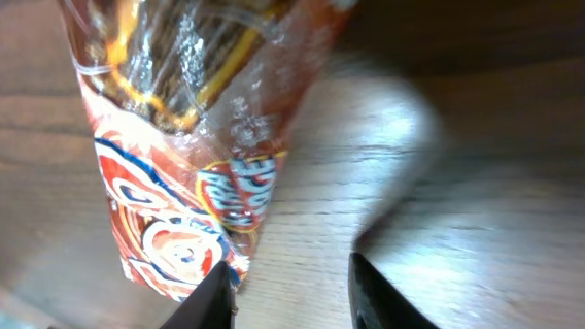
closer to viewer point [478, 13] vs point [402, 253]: point [478, 13]
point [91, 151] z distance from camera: 0.114 m
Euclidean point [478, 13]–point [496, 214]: 0.044 m
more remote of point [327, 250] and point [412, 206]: point [327, 250]
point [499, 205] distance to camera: 0.072 m
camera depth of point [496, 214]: 0.073 m
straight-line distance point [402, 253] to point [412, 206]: 0.020 m
